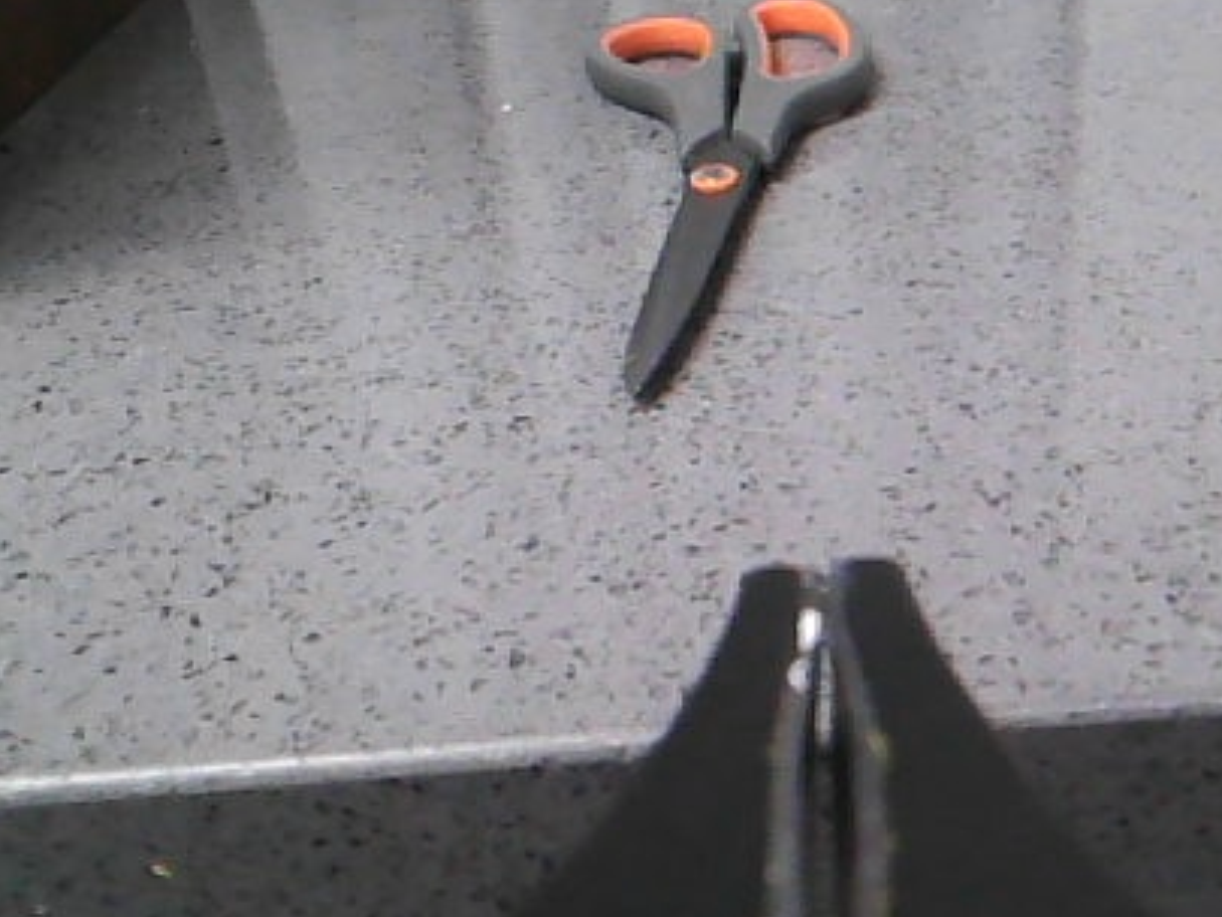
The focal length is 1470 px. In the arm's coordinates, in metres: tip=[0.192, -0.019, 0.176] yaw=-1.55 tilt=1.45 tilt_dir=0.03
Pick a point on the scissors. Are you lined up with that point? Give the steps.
Scissors: at (737, 101)
Where the gripper would land if it went straight down: below the image
Gap right in the image: about -0.022 m
Gap up in the image: about 0.272 m
Image right, in the arm's axes = (cos(yaw), sin(yaw)) = (cos(-1.55), sin(-1.55)) = (0.021, -1.000)
Image up, in the arm's axes = (-sin(yaw), cos(yaw)) = (1.000, 0.021)
Move = gap right * image right + gap up * image up = -0.022 * (0.021, -1.000) + 0.272 * (1.000, 0.021) = (0.272, 0.028) m
New position = tip + move = (0.192, -0.019) + (0.272, 0.028) = (0.464, 0.009) m
Distance to move = sqrt(0.272^2 + 0.028^2) = 0.273 m
Lined up (within 0.02 m)? 0.273 >= 0.02, so no
